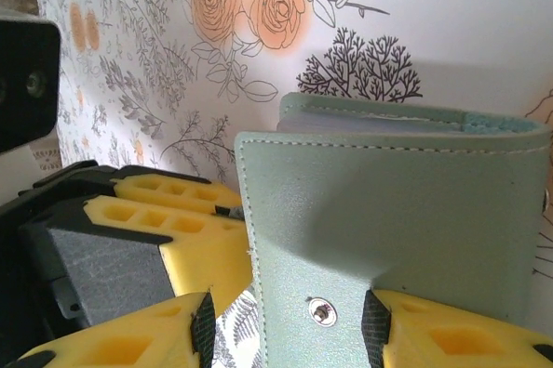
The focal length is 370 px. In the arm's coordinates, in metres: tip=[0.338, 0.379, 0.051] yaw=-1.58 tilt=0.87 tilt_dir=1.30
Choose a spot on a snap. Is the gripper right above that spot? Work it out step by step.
Snap: at (319, 312)
Going straight down, the gripper lands at: (320, 291)
Error right in the picture ≈ -0.002 m
Error up in the picture ≈ -0.008 m
Picture right, in the arm's axes = (cos(yaw), sin(yaw)) = (cos(-1.58), sin(-1.58)) = (-0.009, -1.000)
Picture up, in the arm's axes = (-sin(yaw), cos(yaw)) = (1.000, -0.009)
Move = error right * picture right + error up * picture up = -0.002 * (-0.009, -1.000) + (-0.008) * (1.000, -0.009) = (-0.008, 0.002) m
Goal = tip + move = (0.338, 0.379) + (-0.008, 0.002) = (0.330, 0.381) m
Distance to move = sqrt((-0.008)^2 + 0.002^2) = 0.008 m
Lined up (within 0.02 m)? 0.008 < 0.02, so yes
